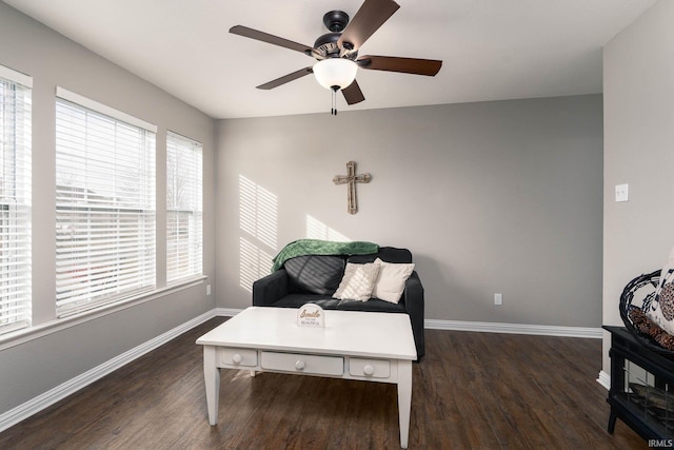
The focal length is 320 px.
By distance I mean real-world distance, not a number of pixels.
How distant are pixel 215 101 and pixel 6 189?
205cm

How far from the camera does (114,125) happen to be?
2723 millimetres

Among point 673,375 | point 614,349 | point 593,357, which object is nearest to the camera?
point 673,375

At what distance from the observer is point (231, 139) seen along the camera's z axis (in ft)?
13.6

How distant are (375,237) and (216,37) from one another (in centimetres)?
249

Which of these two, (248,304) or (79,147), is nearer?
(79,147)

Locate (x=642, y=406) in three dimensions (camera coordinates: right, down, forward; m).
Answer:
(1.52, 0.90, 1.59)

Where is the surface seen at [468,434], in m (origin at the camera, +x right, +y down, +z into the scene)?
(0.76, 1.22, 1.87)

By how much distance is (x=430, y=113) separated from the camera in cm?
368

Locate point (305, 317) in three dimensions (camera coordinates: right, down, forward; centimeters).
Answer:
(-21, 62, 214)

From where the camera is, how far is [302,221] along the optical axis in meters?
3.96

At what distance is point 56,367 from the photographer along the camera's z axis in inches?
87.2

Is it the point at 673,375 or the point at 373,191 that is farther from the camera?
the point at 373,191

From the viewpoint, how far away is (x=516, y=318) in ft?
11.6

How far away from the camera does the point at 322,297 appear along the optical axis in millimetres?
3258

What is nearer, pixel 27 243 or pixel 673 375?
pixel 673 375

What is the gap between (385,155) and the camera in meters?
3.78

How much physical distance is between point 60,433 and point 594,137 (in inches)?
198

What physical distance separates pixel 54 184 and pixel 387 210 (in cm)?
298

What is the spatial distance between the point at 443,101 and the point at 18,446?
14.1ft

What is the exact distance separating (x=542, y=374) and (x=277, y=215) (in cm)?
308

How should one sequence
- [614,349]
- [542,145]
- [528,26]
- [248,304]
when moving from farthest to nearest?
[248,304]
[542,145]
[528,26]
[614,349]

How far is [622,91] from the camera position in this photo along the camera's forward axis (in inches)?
88.4
